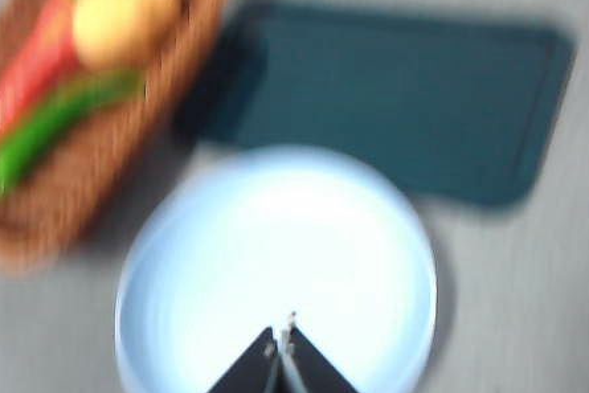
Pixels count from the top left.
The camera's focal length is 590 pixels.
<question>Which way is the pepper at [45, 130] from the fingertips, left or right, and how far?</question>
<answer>Left 17.6 centimeters</answer>
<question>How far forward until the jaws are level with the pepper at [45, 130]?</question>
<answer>Roughly 34.1 centimeters</answer>
